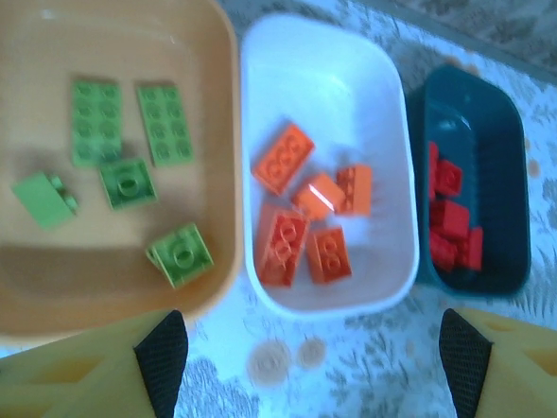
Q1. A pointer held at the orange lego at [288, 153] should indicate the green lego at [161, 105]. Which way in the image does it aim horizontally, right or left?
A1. left

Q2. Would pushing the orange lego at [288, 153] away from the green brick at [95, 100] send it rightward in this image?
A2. yes

